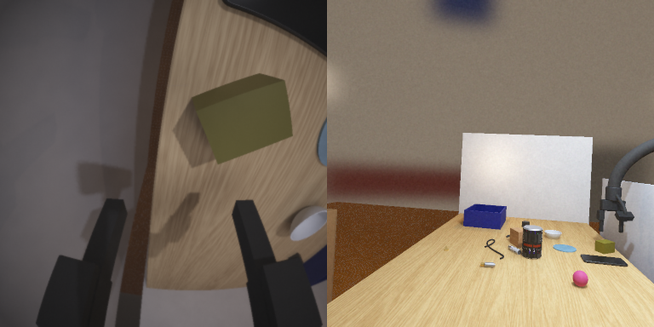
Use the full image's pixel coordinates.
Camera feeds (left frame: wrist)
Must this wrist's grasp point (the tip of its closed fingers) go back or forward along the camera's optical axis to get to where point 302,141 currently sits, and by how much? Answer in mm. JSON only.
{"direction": "forward", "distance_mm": 35}

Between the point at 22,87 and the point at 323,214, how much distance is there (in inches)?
15.84

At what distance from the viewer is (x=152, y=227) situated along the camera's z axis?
0.249 m

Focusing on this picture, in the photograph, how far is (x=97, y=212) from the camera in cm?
25.8

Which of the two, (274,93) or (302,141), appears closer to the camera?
(274,93)

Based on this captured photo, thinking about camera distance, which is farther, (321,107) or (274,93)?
(321,107)

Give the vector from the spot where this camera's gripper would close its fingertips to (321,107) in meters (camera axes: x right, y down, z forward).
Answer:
(0.158, -0.093, 0.009)

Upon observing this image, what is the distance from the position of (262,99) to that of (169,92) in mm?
77

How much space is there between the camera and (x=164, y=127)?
15.8 cm

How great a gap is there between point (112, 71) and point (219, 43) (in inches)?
6.47

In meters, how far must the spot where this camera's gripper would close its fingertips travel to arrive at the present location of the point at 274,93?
0.101

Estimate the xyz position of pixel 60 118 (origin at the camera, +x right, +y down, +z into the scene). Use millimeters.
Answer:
(-90, -39, 127)

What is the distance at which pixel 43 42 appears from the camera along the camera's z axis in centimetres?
7.6

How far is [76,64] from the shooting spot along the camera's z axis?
0.127m

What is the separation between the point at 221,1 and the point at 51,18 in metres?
0.128

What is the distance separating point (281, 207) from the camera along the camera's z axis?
210 mm

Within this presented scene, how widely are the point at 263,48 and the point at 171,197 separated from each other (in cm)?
18.9

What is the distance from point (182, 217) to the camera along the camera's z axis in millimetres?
229

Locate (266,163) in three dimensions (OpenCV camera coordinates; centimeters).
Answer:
(11.5, 0.0, 17.0)

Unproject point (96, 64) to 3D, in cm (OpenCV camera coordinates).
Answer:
(-8.0, -11.2, 16.4)

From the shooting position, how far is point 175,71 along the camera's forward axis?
12.8 cm

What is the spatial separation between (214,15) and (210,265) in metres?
0.421

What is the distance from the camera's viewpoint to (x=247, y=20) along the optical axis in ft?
0.309
